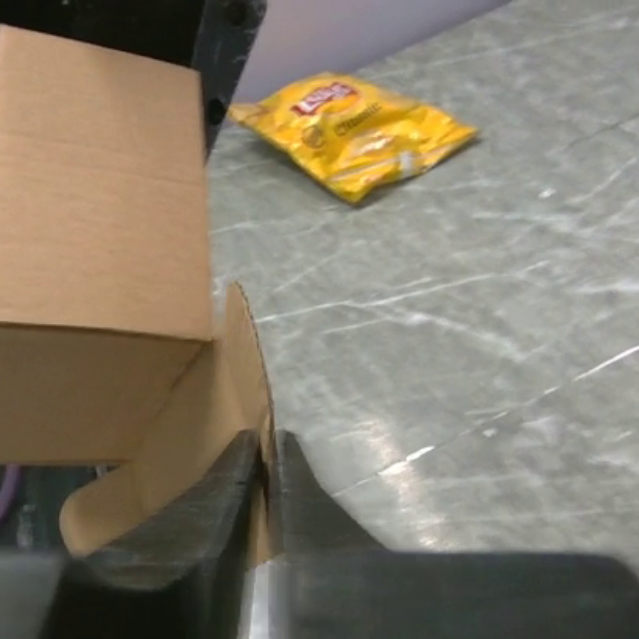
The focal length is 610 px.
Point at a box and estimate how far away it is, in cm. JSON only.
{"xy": [86, 307], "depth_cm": 14.9}
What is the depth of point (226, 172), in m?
0.70
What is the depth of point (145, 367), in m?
0.17
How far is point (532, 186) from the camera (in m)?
0.57
